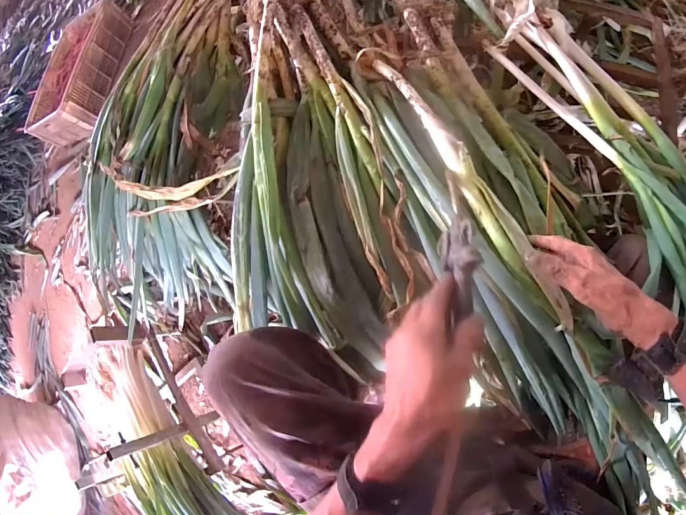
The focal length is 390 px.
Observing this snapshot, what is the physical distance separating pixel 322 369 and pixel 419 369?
0.283m

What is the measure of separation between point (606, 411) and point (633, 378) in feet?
0.311

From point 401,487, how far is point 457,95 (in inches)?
21.96

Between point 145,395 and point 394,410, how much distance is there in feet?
2.615

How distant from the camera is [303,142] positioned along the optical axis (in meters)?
0.628

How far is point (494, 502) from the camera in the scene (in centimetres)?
38.2

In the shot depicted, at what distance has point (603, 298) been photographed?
303 millimetres

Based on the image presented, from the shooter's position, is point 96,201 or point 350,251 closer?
point 350,251

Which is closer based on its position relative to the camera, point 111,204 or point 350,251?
point 350,251

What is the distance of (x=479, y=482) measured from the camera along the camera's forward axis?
16.36 inches

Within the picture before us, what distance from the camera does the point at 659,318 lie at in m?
0.271

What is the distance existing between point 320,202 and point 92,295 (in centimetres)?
118.5

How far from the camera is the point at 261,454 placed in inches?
17.33

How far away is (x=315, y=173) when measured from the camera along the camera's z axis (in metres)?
0.615

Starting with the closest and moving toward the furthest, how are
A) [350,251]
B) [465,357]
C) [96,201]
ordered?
1. [465,357]
2. [350,251]
3. [96,201]

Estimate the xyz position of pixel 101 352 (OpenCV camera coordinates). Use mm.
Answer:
(-679, 252, 896)

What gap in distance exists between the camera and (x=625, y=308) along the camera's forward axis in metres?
0.291

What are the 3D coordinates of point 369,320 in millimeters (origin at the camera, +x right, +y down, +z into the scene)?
(38, 94, 577)

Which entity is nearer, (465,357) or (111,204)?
(465,357)

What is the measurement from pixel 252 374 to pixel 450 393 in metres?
0.244

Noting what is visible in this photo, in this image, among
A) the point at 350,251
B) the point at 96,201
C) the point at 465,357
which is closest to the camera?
the point at 465,357

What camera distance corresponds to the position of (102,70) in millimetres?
1324

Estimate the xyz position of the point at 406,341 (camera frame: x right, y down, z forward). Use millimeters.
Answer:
(53, 72, 326)
